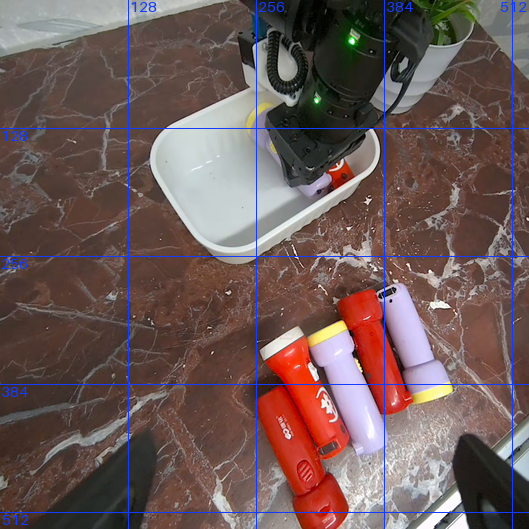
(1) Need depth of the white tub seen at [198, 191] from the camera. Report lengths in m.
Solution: 0.388
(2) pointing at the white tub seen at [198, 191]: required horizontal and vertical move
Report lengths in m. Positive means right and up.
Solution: (-0.131, +0.000)
